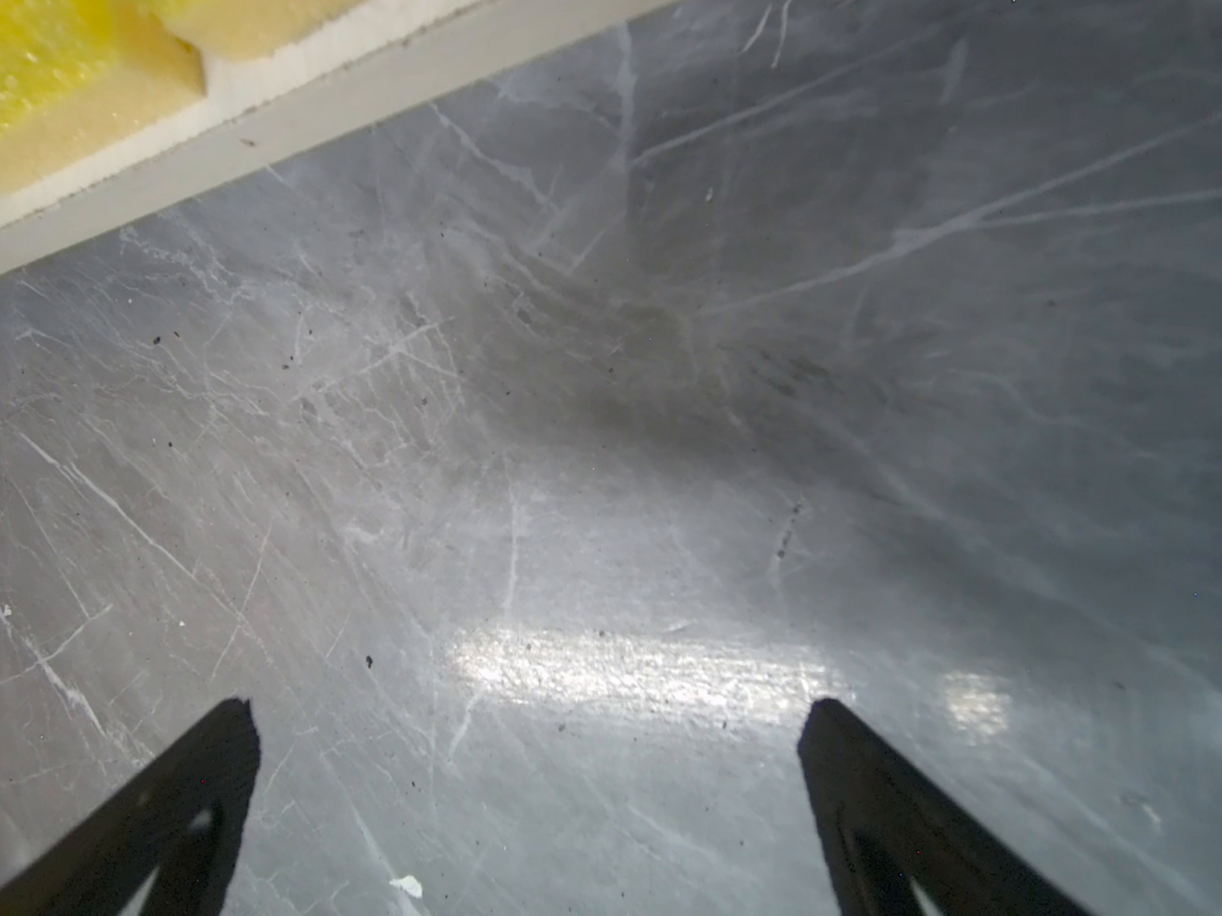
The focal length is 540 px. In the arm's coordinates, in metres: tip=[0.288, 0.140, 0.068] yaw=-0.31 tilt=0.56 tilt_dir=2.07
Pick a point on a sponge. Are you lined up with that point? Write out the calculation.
Sponge: pixel (15, 70)
Spot straight below the gripper: (617, 598)
Error right in the picture ≈ -0.078 m
Error up in the picture ≈ 0.104 m
Picture right, in the arm's axes = (cos(yaw), sin(yaw)) = (cos(-0.31), sin(-0.31)) = (0.952, -0.305)
Picture up, in the arm's axes = (-sin(yaw), cos(yaw)) = (0.305, 0.952)
Move = error right × picture right + error up × picture up = -0.078 × (0.952, -0.305) + 0.104 × (0.305, 0.952) = (-0.043, 0.123) m
New position = tip + move = (0.288, 0.140) + (-0.043, 0.123) = (0.245, 0.263) m
Length of the move = √((-0.043)² + 0.123²) = 0.130 m
Lined up (within 0.02 m)? 0.130 ≥ 0.02, so no
